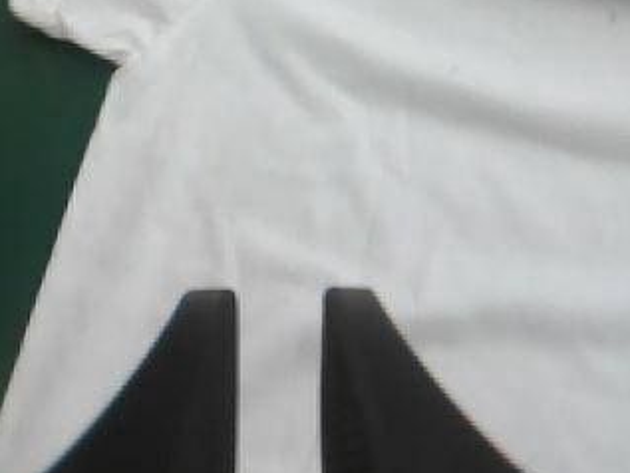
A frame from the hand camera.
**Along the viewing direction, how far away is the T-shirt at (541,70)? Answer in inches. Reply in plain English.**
It's about 16.9 inches away.

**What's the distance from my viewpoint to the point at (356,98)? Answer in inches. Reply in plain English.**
It's 17.0 inches away.

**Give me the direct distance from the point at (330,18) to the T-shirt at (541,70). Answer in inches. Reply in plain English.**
I'd say 3.7 inches.

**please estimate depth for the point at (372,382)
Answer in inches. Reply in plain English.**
Approximately 3.7 inches.

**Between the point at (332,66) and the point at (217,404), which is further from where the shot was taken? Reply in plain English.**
Probably the point at (332,66).

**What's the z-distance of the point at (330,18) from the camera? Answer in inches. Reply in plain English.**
It's 17.1 inches away.

